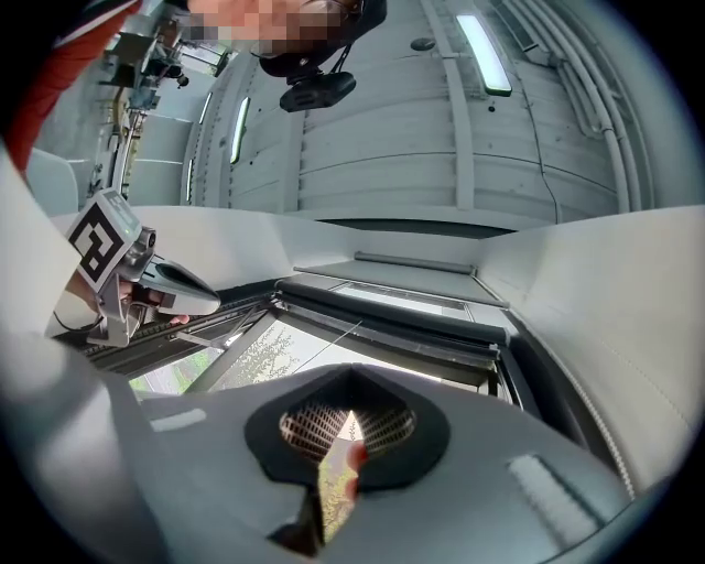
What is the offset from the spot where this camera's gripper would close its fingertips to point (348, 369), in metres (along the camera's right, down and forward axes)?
(0.007, 0.004, -0.004)

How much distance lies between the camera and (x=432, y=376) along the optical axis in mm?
341

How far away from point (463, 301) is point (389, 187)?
4.102ft

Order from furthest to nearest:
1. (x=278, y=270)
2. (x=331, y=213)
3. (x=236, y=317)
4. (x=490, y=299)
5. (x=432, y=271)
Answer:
(x=331, y=213)
(x=432, y=271)
(x=278, y=270)
(x=236, y=317)
(x=490, y=299)

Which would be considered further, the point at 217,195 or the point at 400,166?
the point at 217,195

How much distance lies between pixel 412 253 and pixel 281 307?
809 mm

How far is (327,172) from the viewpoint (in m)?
1.579

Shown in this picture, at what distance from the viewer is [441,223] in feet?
3.322

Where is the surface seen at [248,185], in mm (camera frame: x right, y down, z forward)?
(-1657, -1589, 2315)

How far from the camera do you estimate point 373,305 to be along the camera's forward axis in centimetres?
42.6

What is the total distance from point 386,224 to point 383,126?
98.8cm

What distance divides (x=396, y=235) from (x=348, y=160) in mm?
1027

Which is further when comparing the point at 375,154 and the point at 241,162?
the point at 241,162

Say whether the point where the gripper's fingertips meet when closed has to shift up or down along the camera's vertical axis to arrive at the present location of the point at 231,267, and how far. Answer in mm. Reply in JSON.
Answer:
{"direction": "up", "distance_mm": 98}

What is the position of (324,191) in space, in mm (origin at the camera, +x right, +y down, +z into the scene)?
(-261, -960, 1644)

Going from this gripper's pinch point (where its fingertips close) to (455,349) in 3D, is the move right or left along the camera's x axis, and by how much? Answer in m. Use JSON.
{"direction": "right", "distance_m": 0.238}

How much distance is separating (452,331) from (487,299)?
0.169 m

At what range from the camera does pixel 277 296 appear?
56.3 cm

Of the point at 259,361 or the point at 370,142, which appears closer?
the point at 259,361

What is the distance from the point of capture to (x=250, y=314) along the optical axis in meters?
0.504

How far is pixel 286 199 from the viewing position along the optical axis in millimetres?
1743

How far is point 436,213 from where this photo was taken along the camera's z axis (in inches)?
38.87

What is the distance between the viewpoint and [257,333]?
50.9 centimetres

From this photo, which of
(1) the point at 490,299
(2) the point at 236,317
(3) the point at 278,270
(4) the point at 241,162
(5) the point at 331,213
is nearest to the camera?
(1) the point at 490,299

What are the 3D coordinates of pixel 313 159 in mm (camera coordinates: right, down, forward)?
(-402, -1383, 1632)

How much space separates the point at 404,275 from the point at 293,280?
18.09 inches

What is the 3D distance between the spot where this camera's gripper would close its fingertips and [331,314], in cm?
34.6
